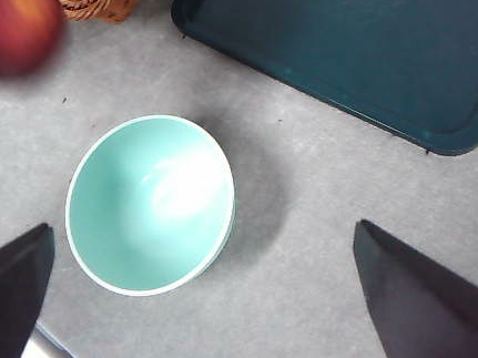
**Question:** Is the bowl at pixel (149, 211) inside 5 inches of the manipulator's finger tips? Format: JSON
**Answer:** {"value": false}

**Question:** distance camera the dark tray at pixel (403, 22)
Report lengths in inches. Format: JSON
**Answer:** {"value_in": 14.7}

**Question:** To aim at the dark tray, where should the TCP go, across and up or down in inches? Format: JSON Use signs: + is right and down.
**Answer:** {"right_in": 5.8, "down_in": -0.1}

